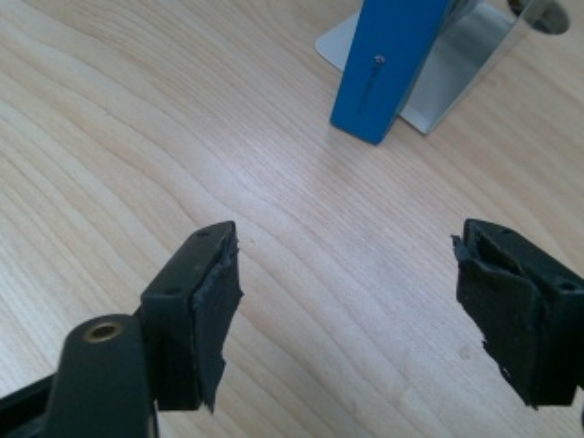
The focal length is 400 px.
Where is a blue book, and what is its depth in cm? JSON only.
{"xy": [398, 22], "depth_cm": 14.5}
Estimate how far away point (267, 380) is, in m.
0.146
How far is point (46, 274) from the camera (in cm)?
14.7
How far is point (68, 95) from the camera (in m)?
0.181
